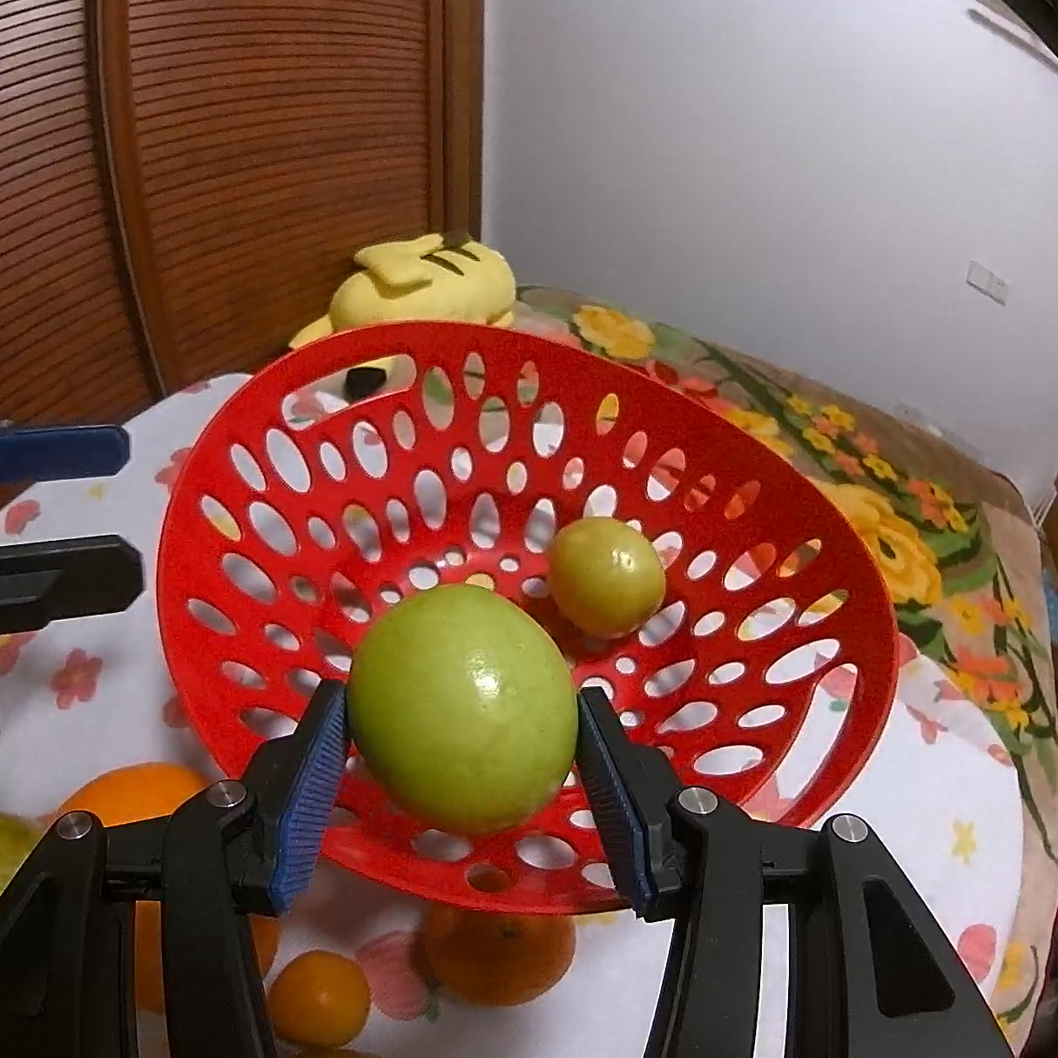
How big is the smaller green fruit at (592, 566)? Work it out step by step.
Real size ~ 5.3 cm
Endpoints: (555, 535), (651, 616)
Apparent size = sqrt((651 - 555)**2 + (616 - 535)**2) = 126 px
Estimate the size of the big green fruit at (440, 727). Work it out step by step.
Real size ~ 4.6 cm
Endpoints: (375, 779), (553, 640)
Apparent size = sqrt((553 - 375)**2 + (779 - 640)**2) = 226 px
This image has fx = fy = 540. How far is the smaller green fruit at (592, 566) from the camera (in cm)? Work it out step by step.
Depth = focal length * real size / apparent size = 540 * 5.3 / 126 = 22.7 cm
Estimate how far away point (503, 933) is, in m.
0.121
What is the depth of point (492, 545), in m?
0.273
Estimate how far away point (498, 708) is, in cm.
9.4
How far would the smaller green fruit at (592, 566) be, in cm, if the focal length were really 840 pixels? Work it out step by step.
Depth = focal length * real size / apparent size = 840 * 5.3 / 126 = 35.3 cm
